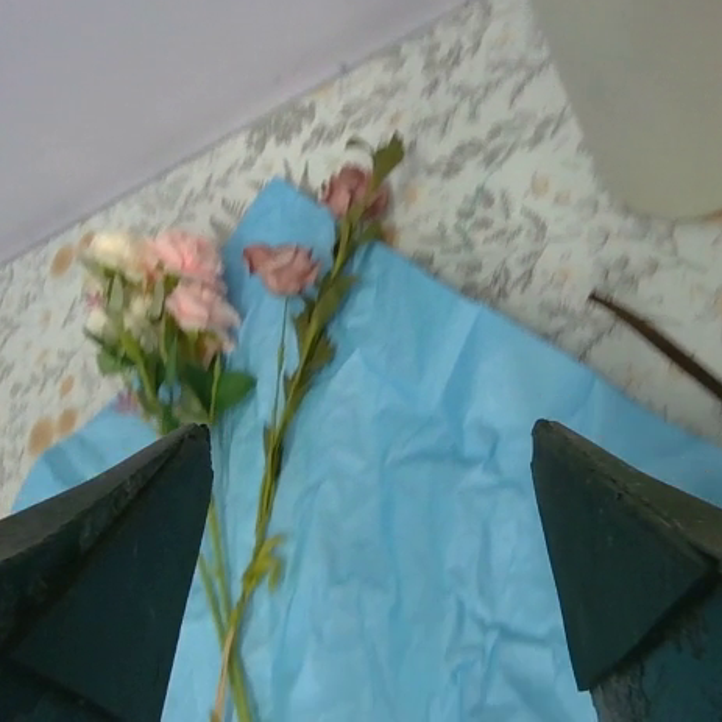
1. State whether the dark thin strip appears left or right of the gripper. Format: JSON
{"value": "right"}
